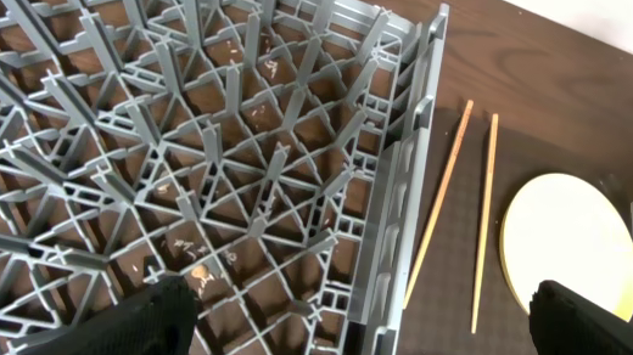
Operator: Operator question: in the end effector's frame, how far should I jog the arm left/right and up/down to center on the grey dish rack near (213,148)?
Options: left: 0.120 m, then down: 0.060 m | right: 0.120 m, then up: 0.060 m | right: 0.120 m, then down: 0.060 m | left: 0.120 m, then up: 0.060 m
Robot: left: 0.120 m, then down: 0.060 m
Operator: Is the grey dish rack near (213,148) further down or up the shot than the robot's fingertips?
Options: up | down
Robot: up
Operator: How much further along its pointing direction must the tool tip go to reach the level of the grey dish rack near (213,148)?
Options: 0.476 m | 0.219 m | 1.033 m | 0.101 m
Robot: 0.219 m
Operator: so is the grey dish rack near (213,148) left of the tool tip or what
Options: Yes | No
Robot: Yes
